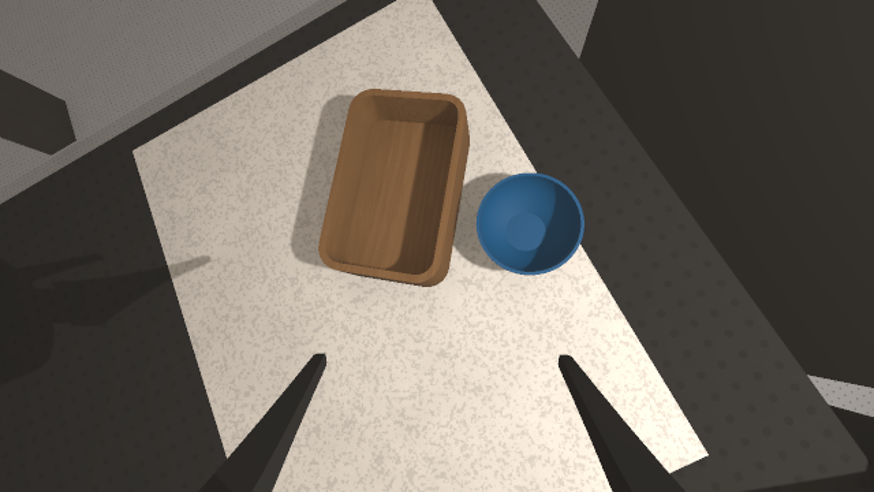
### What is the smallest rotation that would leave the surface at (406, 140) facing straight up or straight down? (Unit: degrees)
0

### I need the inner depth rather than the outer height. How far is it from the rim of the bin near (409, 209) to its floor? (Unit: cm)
5.1

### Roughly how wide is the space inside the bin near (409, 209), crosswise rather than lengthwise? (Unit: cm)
10.8

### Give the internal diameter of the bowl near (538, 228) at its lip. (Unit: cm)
9.4

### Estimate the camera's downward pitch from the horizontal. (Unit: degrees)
76

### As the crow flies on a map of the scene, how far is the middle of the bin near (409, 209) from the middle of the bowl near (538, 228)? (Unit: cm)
13.7

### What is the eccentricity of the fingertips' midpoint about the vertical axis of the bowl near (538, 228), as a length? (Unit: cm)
10.8

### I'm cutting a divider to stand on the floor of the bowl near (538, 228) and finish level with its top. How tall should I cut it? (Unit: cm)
4.0

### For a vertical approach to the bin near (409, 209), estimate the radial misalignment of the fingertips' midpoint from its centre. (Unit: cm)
16.2

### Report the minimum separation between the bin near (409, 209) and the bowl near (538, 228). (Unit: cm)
2.4

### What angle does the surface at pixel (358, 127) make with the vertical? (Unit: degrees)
1

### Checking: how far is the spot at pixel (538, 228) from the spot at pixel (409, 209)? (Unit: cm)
14.1

